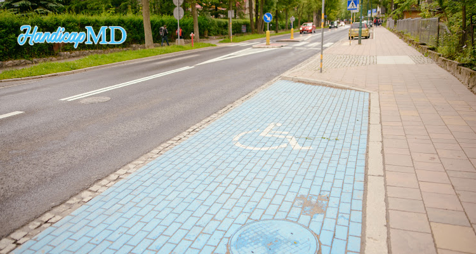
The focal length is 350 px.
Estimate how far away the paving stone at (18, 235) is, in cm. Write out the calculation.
Opposite edges: (13, 239), (26, 231)
Real span ≈ 16.1 cm
Apparent span = sqrt((26 - 13)^2 + (239 - 231)^2) = 15 px
Distance from the camera = focal length * real span / apparent span = 350 * 16.1 / 15 = 375.7 cm
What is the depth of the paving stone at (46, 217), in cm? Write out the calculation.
Opposite edges: (42, 221), (52, 213)
Real span ≈ 14.7 cm
Apparent span = sqrt((52 - 42)^2 + (221 - 213)^2) = 13 px
Distance from the camera = focal length * real span / apparent span = 350 * 14.7 / 13 = 395.8 cm
